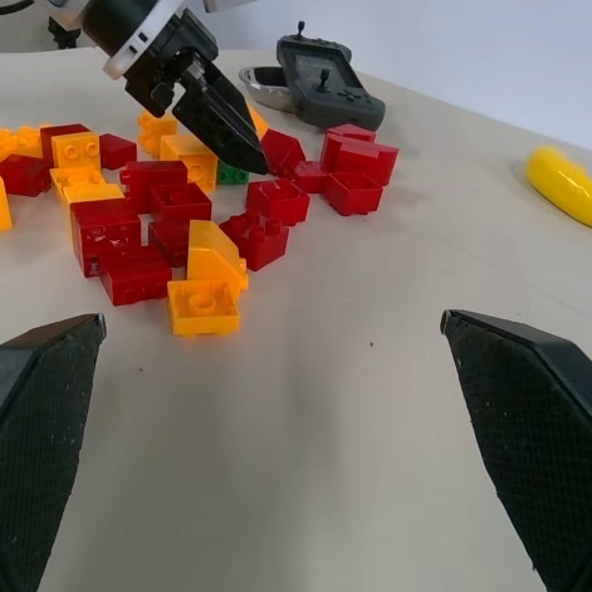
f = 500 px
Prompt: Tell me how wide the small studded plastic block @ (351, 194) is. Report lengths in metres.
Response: 0.043 metres

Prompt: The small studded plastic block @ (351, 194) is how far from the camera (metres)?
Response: 0.351 metres

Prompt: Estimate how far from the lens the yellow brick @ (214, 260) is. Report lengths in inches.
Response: 9.5 inches

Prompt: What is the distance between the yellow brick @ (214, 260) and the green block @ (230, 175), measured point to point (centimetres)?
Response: 14.8 centimetres

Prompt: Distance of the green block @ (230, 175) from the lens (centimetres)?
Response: 37.1 centimetres

